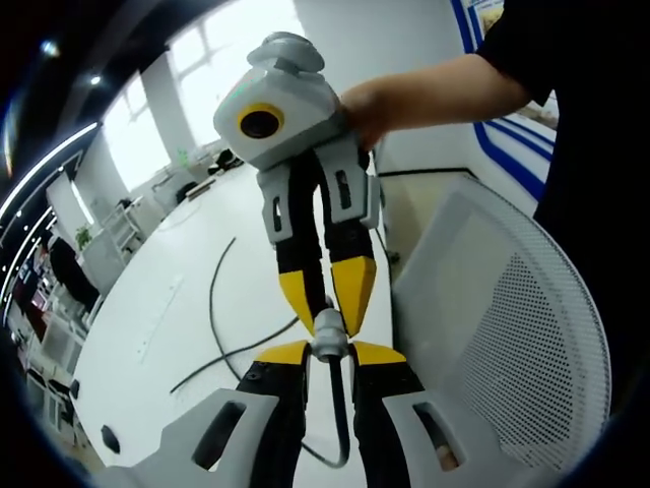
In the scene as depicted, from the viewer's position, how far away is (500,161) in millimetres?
1296

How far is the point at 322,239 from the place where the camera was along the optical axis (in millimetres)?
519

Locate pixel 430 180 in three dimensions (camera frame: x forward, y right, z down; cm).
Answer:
(208.5, 110.1, -70.7)

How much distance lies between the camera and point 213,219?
0.773 metres

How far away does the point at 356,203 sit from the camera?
121 mm

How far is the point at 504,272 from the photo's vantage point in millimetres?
159

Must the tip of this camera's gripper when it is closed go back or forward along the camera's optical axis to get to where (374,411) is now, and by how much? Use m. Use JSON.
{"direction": "back", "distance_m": 0.064}

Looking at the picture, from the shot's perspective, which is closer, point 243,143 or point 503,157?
point 243,143

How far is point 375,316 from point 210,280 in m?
0.421

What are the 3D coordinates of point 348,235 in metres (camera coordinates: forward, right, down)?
(0.121, 0.011, -0.006)

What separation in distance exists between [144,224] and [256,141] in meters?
3.317

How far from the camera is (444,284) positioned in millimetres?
248

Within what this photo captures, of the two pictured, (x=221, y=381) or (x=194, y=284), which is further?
(x=194, y=284)

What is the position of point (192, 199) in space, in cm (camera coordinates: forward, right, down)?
(107.4, -81.2, -27.1)

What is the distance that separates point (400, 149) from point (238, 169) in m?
1.666

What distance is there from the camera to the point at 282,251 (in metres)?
0.142

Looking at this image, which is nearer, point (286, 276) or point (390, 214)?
point (286, 276)

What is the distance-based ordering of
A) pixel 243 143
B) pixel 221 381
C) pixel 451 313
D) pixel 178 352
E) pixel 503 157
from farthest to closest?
pixel 503 157
pixel 178 352
pixel 221 381
pixel 451 313
pixel 243 143

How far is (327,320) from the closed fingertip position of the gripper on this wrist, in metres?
0.016

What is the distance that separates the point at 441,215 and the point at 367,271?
0.621 ft

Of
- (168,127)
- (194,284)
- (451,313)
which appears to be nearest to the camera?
(451,313)

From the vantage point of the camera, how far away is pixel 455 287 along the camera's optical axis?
22.8 cm

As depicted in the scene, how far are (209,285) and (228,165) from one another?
1087 millimetres

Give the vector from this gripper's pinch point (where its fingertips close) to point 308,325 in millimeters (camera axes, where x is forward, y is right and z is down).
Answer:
(16, -17, -7)

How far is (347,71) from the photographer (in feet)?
4.955

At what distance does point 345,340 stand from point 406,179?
7.804ft

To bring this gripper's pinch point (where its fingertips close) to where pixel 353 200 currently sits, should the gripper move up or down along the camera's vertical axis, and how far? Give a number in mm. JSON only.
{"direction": "up", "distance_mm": 84}
